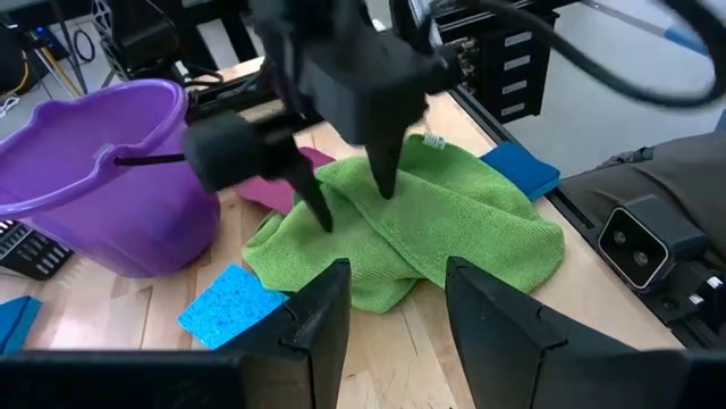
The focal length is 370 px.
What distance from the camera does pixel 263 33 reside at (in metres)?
0.203

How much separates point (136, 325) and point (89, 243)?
9.6 cm

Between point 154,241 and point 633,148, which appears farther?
point 633,148

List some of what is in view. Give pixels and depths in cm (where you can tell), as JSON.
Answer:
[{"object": "magenta cloth", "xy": [267, 186]}, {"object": "blue sponge", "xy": [524, 170], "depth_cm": 32.5}]

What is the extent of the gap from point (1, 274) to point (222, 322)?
31.1 centimetres

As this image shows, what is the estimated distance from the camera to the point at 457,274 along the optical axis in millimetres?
93

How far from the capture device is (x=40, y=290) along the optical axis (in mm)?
369

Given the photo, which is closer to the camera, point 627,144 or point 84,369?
point 84,369

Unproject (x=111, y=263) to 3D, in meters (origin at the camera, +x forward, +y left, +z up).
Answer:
(0.281, 0.197, -0.042)

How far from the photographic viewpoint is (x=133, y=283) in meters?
0.350

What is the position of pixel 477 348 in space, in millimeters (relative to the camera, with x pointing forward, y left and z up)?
(83, -25, -32)

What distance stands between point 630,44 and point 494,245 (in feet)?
7.336

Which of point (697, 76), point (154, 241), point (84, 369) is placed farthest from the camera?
point (697, 76)

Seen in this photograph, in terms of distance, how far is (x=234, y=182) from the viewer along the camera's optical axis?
201mm

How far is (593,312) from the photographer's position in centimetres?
24.3

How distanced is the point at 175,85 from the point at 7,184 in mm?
148

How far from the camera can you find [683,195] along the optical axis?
50.1cm

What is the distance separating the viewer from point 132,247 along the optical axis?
0.275m
